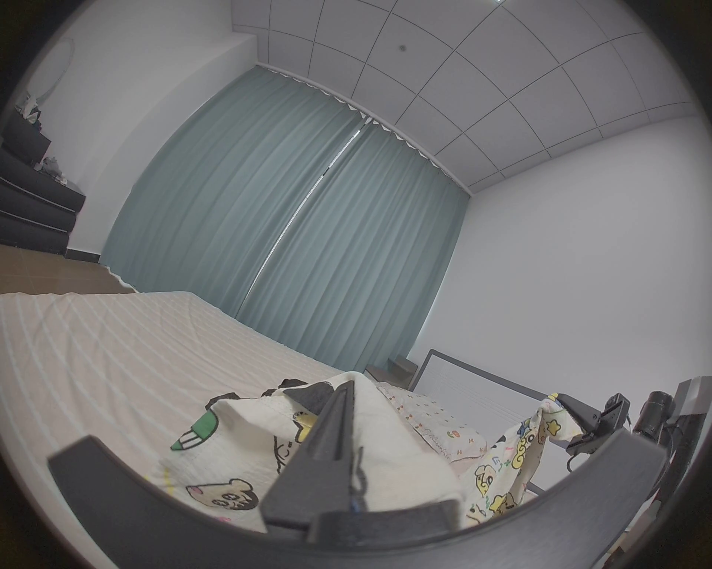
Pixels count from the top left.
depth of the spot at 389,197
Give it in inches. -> 73.1 inches.
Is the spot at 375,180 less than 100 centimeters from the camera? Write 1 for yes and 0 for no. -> 0
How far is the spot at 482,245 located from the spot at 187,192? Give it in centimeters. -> 285.9 centimeters.
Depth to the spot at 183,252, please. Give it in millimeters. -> 1312 millimeters.
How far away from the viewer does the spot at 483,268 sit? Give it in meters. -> 1.542 meters.
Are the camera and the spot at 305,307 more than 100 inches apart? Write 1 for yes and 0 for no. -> 0
